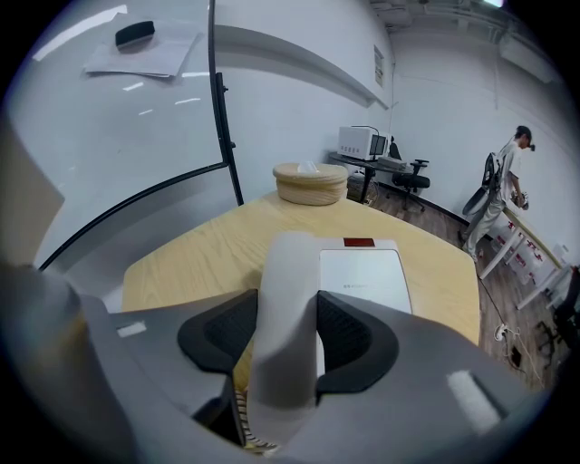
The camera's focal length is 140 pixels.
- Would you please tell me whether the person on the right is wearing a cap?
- Yes, the person on the right is wearing a dark cap.
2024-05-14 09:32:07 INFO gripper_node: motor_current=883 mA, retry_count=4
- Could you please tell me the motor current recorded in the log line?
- The recorded motor current is 883 mA.
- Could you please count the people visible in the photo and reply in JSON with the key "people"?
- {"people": 1}
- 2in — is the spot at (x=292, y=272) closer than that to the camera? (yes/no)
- No.
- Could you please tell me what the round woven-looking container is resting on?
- The round container is resting on the light wooden table.
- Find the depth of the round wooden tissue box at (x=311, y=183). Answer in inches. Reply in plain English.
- Measured from the camera, the round wooden tissue box at (x=311, y=183) is 12.6in away.
